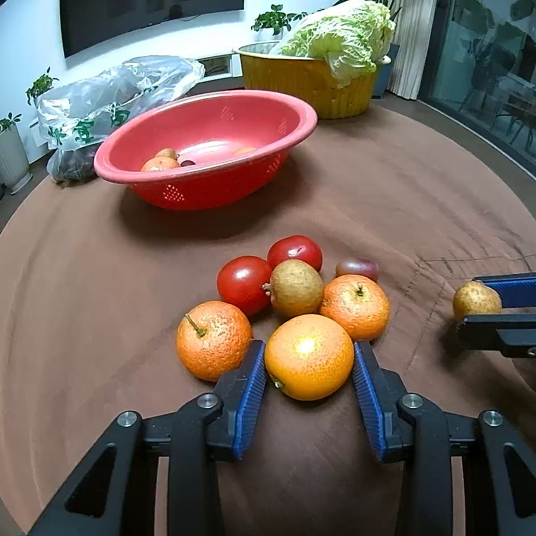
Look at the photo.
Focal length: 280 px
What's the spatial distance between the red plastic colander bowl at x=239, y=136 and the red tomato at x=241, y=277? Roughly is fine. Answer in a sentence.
The direct distance between the red plastic colander bowl at x=239, y=136 and the red tomato at x=241, y=277 works out to 8in.
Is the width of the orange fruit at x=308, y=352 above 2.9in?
No.
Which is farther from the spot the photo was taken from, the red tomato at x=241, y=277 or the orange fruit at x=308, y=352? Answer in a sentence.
Comparing how far the red tomato at x=241, y=277 and the orange fruit at x=308, y=352 are from the camera, the farther is the red tomato.
